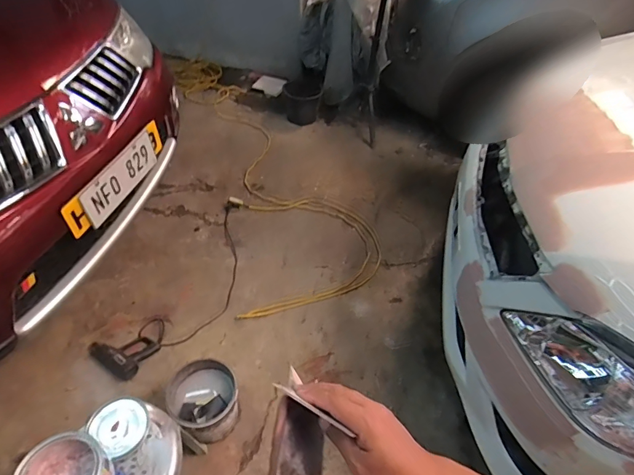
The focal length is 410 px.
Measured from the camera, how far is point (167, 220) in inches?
88.28

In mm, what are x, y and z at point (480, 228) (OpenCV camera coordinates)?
(560, -31, 1387)

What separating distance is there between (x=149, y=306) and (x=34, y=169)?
36.95 inches

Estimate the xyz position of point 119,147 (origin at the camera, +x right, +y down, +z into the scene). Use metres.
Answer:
(-0.681, -0.312, 1.400)

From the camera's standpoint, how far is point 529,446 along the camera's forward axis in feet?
3.390

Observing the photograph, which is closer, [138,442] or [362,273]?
[138,442]

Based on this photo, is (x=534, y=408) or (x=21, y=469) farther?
(x=534, y=408)

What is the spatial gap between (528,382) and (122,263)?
5.980 feet

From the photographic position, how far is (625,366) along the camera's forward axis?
0.849m

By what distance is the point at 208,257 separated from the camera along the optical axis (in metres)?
2.098

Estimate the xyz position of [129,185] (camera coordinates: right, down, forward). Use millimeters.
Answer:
(-649, -181, 1405)

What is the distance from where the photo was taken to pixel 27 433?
1489 mm

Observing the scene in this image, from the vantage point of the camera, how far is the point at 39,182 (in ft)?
3.789

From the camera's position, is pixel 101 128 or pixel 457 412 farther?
pixel 457 412

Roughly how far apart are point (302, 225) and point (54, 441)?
156.2cm

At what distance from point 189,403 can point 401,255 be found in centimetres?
130.6

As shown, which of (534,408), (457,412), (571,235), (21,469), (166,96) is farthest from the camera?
(166,96)

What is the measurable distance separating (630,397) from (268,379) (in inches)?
48.04

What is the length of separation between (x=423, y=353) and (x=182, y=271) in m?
1.222

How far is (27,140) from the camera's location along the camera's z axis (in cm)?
113.0

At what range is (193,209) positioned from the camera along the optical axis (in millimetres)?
2358

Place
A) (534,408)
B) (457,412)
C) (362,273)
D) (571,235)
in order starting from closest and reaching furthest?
1. (534,408)
2. (571,235)
3. (457,412)
4. (362,273)

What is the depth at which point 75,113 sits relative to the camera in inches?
50.56
